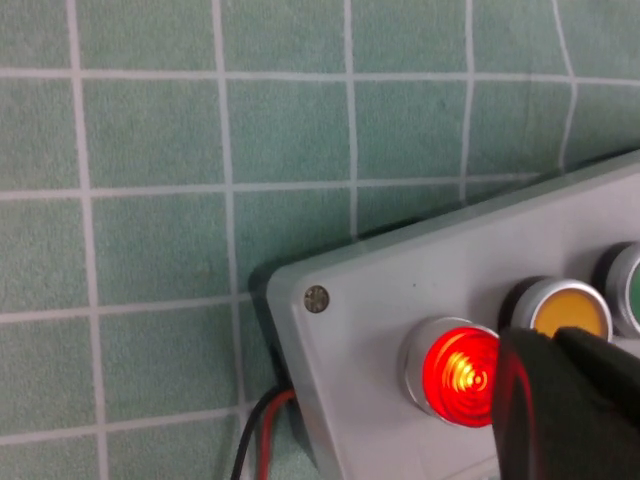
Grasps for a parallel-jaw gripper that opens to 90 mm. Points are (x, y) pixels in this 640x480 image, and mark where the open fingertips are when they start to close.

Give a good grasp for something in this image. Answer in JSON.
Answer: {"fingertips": [[369, 358], [503, 373]]}

